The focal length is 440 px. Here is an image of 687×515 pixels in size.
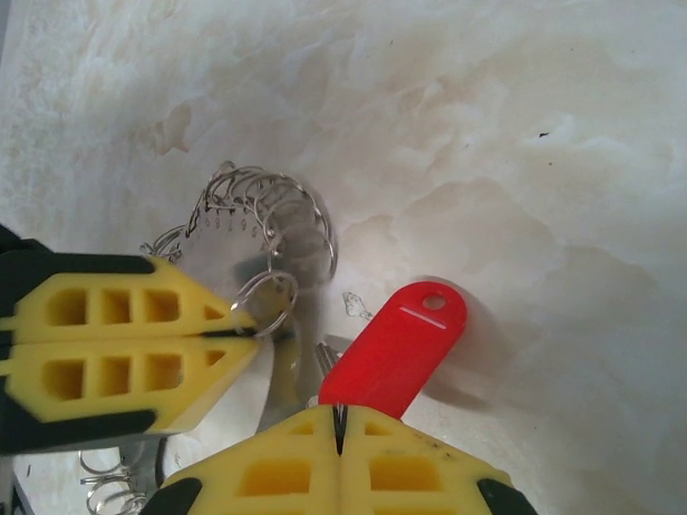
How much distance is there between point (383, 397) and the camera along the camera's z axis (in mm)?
103

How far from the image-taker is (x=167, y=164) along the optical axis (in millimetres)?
237

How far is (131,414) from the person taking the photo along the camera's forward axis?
11.2cm

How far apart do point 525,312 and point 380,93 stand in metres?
0.09

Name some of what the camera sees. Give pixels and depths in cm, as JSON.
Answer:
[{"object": "key", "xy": [400, 345], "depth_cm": 11.1}]

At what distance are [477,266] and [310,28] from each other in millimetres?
119

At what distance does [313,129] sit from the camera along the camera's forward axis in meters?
0.17

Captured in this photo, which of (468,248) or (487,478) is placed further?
(468,248)

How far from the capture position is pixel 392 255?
13.6 centimetres

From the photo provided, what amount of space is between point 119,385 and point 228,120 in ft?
0.43

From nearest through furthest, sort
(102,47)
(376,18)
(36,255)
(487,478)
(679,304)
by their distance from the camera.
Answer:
(487,478) < (679,304) < (36,255) < (376,18) < (102,47)

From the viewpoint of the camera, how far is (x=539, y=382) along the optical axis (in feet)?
0.34

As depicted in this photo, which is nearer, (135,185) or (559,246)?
(559,246)

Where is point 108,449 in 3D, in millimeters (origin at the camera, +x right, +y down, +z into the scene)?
(-134, 110, 244)

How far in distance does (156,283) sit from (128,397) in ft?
0.11

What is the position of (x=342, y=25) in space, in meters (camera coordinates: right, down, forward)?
(0.000, -0.085, 0.162)

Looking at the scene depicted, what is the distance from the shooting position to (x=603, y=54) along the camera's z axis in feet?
0.34

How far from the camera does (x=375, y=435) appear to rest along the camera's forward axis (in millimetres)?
78
